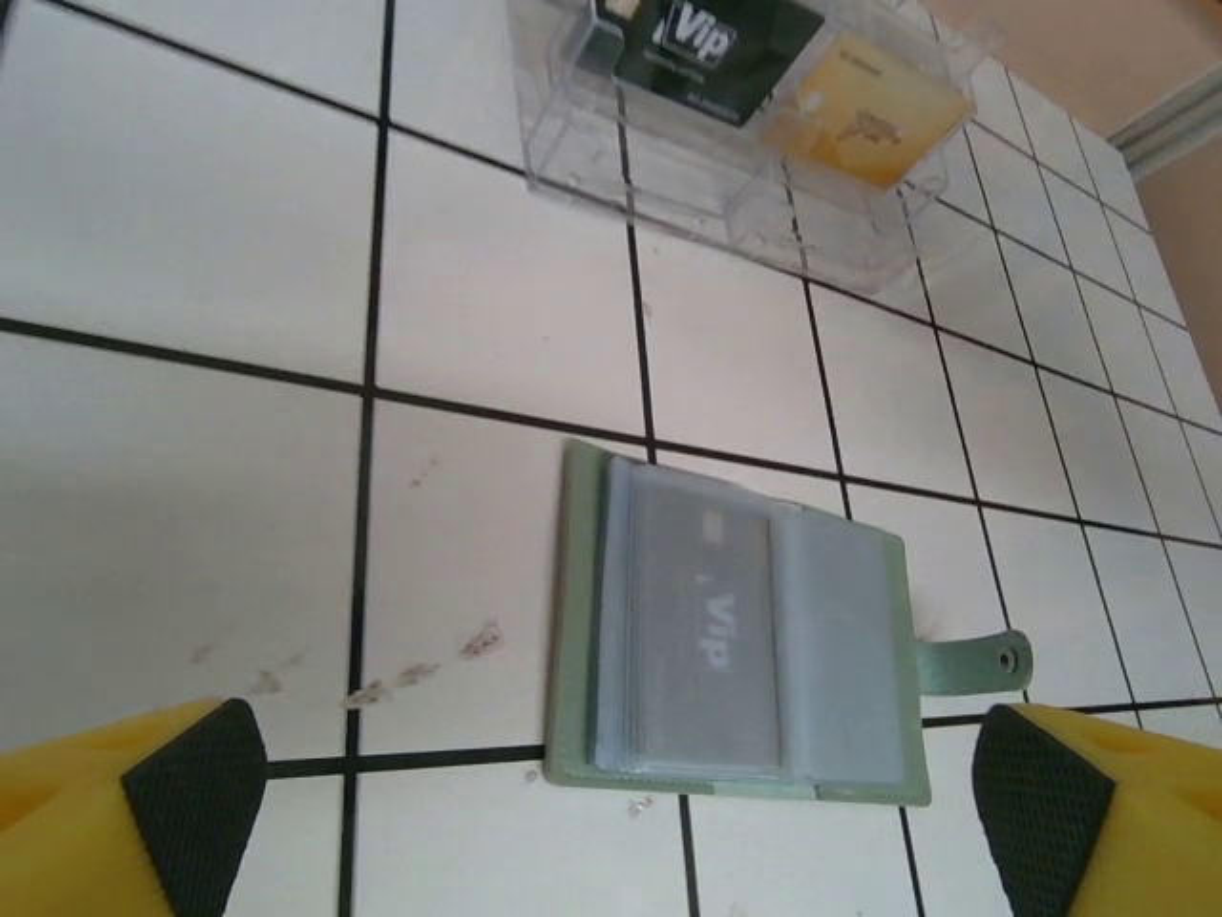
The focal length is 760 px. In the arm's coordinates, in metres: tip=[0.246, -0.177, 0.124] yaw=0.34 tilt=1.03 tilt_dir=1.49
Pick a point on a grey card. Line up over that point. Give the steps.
Grey card: pixel (703, 640)
Where the gripper would land: (349, 772)
Offset right in the image ≈ 0.103 m
Offset up in the image ≈ 0.041 m
Image right, in the arm's axes = (cos(yaw), sin(yaw)) = (cos(0.34), sin(0.34)) = (0.943, 0.333)
Image up, in the arm's axes = (-sin(yaw), cos(yaw)) = (-0.333, 0.943)
Move = offset right * image right + offset up * image up = 0.103 * (0.943, 0.333) + 0.041 * (-0.333, 0.943) = (0.083, 0.073) m
Target = tip + move = (0.246, -0.177) + (0.083, 0.073) = (0.329, -0.104) m
Length of the move = sqrt(0.083^2 + 0.073^2) = 0.111 m
Lined up to begin with (within 0.02 m)? 0.111 >= 0.02, so no
